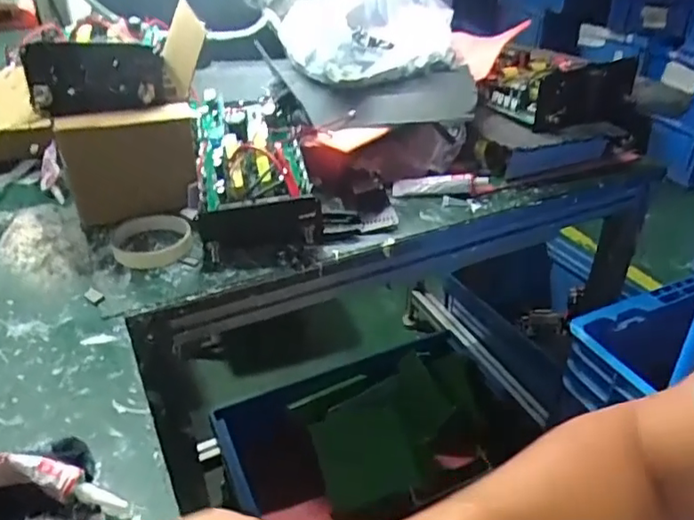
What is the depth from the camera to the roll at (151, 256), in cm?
66.2
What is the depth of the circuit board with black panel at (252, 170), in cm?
71.7
